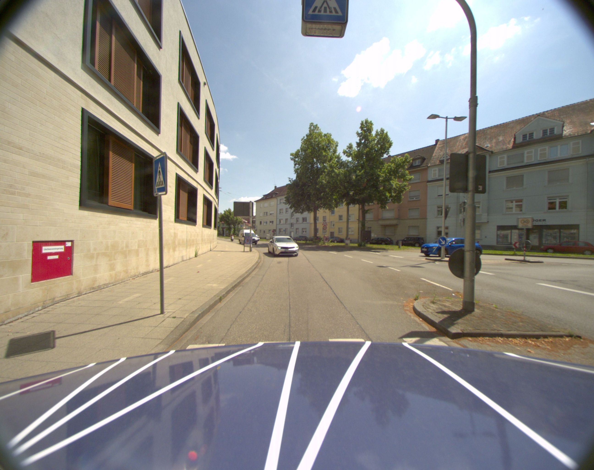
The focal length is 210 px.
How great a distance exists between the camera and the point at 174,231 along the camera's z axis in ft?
29.0

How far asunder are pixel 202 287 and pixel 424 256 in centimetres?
1502

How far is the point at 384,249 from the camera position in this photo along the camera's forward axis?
21.2 m

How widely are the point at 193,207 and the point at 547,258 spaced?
23.9 metres

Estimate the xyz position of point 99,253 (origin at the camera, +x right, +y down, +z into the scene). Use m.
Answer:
(-4.74, 0.37, 4.97)

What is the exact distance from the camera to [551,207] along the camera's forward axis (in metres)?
28.3

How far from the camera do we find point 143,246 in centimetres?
669

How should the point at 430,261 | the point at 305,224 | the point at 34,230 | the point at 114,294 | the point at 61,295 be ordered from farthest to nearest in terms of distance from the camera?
the point at 305,224, the point at 430,261, the point at 114,294, the point at 61,295, the point at 34,230

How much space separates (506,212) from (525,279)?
28.6 meters

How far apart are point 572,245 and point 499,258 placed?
640 inches

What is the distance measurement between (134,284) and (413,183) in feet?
135

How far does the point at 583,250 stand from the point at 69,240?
37444 millimetres

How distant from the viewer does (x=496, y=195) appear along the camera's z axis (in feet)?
94.7

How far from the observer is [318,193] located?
27.8m

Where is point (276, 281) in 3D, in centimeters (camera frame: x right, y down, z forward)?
(-76, 157, 734)

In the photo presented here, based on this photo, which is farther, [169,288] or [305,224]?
[305,224]

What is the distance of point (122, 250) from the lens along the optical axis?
5.77 m

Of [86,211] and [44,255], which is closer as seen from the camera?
[44,255]

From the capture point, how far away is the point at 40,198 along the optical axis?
3698 millimetres

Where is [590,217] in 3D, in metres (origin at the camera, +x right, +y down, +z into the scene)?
(32.59, -2.22, 23.23)

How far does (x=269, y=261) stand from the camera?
13.0 m

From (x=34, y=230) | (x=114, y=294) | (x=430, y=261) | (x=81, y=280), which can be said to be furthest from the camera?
(x=430, y=261)

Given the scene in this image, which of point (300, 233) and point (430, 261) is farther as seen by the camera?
point (300, 233)
